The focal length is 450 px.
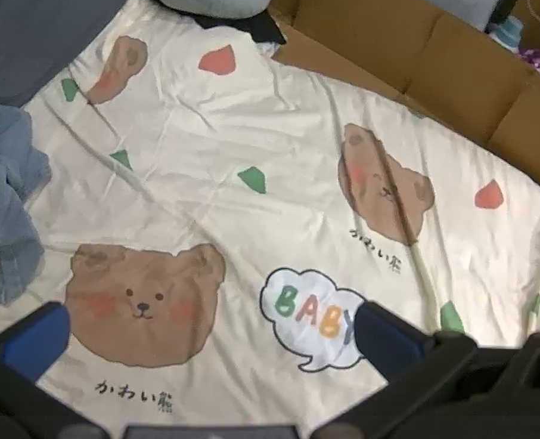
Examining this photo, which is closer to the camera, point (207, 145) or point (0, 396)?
point (0, 396)

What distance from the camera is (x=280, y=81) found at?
0.646m

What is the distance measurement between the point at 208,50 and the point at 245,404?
0.486m

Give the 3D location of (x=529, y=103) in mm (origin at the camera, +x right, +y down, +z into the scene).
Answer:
(365, -152, 533)

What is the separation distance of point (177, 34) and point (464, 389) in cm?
65.4

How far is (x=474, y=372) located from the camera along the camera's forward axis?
0.086 meters

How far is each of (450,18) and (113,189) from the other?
514 mm

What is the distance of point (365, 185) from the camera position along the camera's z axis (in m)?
0.606

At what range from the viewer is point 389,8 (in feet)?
1.927

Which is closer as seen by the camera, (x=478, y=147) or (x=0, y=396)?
(x=0, y=396)

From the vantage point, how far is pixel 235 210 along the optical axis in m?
0.566

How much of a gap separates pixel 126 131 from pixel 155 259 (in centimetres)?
18.0

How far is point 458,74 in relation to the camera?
1.944 feet

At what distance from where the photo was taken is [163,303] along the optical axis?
53.0 centimetres

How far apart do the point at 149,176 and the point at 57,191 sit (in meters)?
0.127

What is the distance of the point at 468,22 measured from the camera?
557 mm

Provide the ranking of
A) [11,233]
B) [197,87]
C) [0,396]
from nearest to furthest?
[0,396]
[11,233]
[197,87]

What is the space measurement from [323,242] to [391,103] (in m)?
0.249

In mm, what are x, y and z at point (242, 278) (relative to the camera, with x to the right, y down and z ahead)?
(-32, 71, 544)

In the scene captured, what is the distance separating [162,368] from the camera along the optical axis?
502 mm

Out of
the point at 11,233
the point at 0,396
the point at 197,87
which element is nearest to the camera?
the point at 0,396

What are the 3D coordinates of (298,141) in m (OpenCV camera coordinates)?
(0.041, -0.107, 0.618)
